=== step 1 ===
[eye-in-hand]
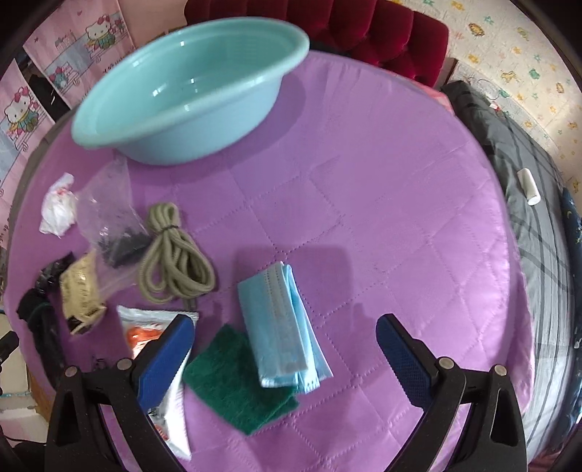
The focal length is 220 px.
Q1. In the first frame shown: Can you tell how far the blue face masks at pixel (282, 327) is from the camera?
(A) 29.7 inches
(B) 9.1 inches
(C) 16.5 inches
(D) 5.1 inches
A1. D

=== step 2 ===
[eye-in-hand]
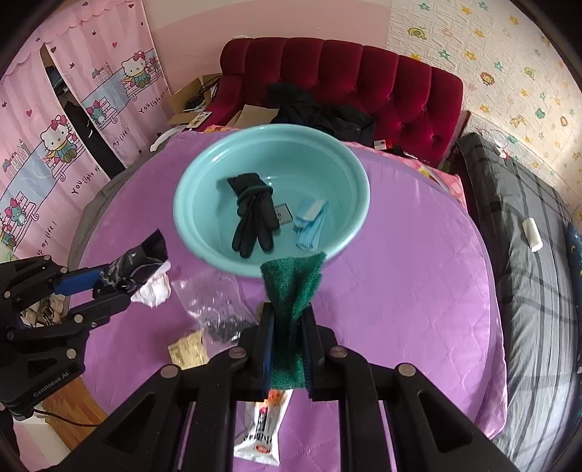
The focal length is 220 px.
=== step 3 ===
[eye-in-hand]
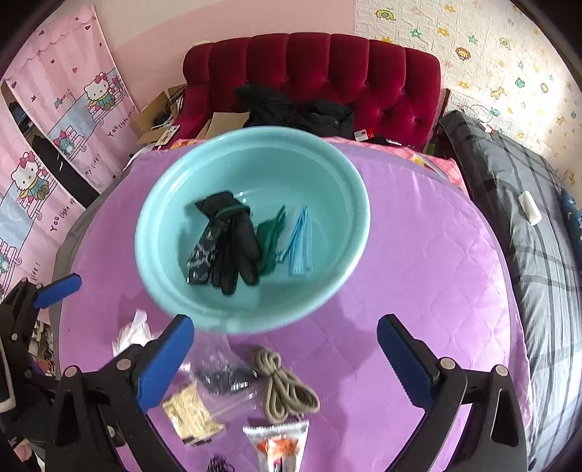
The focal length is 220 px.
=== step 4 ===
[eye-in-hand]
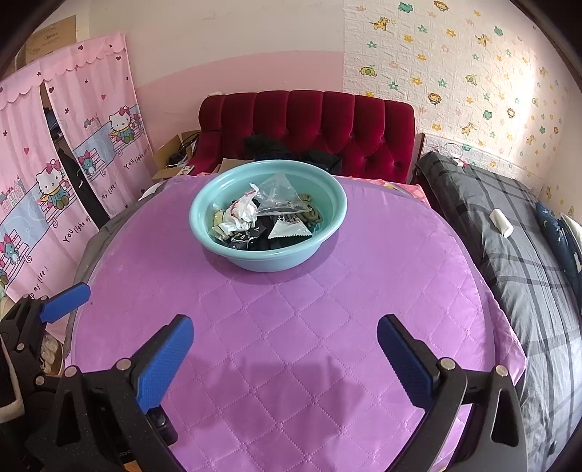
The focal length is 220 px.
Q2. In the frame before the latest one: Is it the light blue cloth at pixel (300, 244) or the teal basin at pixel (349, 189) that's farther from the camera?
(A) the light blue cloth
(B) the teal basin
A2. A

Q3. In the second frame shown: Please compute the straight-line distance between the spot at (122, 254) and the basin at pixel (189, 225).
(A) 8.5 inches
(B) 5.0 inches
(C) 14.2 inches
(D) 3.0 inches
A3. A

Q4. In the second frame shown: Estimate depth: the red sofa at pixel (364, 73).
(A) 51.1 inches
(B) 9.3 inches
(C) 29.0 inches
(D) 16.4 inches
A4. C

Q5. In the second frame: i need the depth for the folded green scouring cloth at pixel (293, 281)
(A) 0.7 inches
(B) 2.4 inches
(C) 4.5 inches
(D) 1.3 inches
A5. C

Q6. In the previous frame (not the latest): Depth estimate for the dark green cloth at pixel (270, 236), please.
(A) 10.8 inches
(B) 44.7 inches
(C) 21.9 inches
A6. A

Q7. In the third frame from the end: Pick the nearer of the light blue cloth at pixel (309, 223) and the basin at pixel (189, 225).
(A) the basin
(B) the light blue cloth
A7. A

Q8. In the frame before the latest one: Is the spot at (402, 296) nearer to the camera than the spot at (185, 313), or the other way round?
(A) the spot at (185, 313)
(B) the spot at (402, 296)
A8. A

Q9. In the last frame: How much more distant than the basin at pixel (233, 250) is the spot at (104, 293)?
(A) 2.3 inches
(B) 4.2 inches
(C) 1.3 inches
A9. A

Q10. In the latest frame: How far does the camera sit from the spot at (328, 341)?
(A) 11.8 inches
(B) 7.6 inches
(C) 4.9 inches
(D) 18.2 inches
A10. A

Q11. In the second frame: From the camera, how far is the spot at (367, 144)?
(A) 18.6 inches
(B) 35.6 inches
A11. B

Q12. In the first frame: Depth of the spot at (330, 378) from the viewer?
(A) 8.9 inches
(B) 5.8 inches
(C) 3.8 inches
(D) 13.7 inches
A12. B

